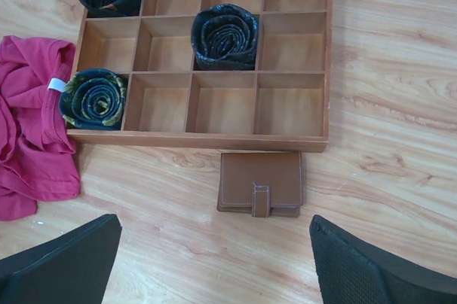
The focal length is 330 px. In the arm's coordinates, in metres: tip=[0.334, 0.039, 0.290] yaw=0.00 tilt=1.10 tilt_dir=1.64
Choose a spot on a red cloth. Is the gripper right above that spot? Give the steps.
Red cloth: pixel (1, 123)
Spot straight below the gripper: (251, 243)
Error right in the image ≈ -0.343 m
Error up in the image ≈ 0.163 m
Image right, in the arm's axes = (cos(yaw), sin(yaw)) = (cos(0.00), sin(0.00)) = (1.000, 0.000)
Image up, in the arm's axes = (-sin(yaw), cos(yaw)) = (0.000, 1.000)
Move = error right × image right + error up × image up = -0.343 × (1.000, 0.000) + 0.163 × (0.000, 1.000) = (-0.343, 0.163) m
Target = tip + move = (0.334, 0.039) + (-0.343, 0.163) = (-0.009, 0.202) m
Distance to move = √((-0.343)² + 0.163²) = 0.380 m
Lined up (within 0.02 m)? 0.380 ≥ 0.02, so no
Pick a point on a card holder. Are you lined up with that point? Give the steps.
Card holder: pixel (261, 176)
Spot straight below the gripper: (251, 243)
Error right in the image ≈ 0.015 m
Error up in the image ≈ 0.082 m
Image right, in the arm's axes = (cos(yaw), sin(yaw)) = (cos(0.00), sin(0.00)) = (1.000, 0.000)
Image up, in the arm's axes = (-sin(yaw), cos(yaw)) = (0.000, 1.000)
Move = error right × image right + error up × image up = 0.015 × (1.000, 0.000) + 0.082 × (0.000, 1.000) = (0.015, 0.082) m
Target = tip + move = (0.334, 0.039) + (0.015, 0.082) = (0.349, 0.121) m
Distance to move = √(0.015² + 0.082²) = 0.083 m
Lined up (within 0.02 m)? 0.083 ≥ 0.02, so no
